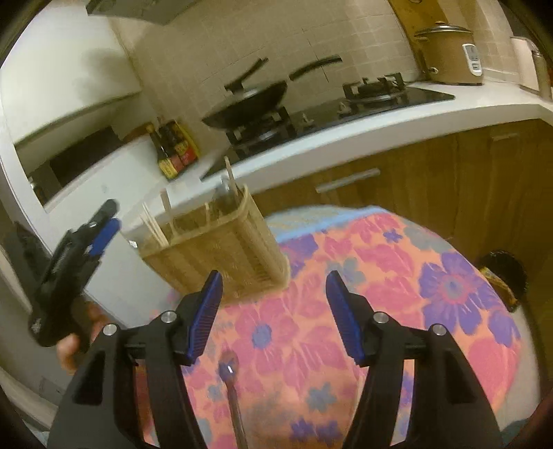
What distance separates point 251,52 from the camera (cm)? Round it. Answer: 70cm.
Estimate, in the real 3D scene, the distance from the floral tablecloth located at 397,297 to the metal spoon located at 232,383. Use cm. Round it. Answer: 23cm.
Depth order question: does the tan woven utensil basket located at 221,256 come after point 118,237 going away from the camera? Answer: No.
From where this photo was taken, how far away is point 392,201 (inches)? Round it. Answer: 18in.
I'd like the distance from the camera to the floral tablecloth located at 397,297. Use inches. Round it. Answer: 8in.
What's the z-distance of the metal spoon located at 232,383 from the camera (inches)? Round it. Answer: 8in.
